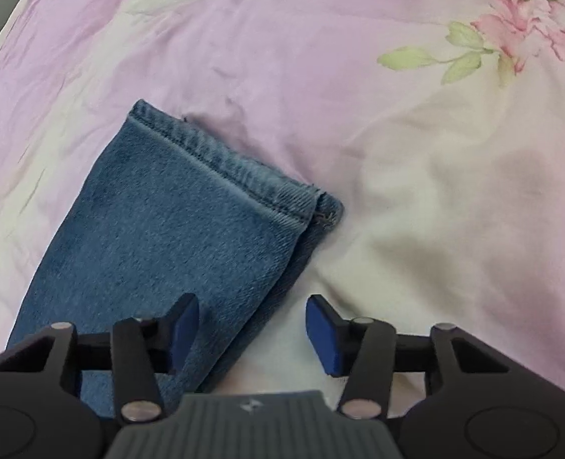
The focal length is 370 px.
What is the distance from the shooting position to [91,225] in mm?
251

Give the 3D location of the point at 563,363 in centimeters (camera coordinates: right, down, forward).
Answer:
(9.3, 4.5, 9.3)

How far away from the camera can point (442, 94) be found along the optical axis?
154 millimetres

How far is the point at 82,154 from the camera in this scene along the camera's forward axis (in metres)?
0.311

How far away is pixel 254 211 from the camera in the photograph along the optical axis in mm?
186

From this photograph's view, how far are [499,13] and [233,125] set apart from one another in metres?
0.179

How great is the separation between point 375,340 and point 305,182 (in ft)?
0.389

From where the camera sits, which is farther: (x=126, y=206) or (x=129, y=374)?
(x=126, y=206)

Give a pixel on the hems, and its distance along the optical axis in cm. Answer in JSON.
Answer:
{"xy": [237, 172], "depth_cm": 19.8}

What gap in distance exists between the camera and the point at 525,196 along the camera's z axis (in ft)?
0.395

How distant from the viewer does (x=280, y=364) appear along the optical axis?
159mm

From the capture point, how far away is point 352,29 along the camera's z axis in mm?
194

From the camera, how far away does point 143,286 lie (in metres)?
0.207

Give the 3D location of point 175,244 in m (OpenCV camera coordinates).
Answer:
(-0.061, 0.009, 0.210)

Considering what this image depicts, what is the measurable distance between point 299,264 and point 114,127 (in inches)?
8.71

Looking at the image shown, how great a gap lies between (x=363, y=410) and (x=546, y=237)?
99 millimetres

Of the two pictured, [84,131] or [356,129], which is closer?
[356,129]

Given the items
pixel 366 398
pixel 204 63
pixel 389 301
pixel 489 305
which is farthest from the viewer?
pixel 204 63
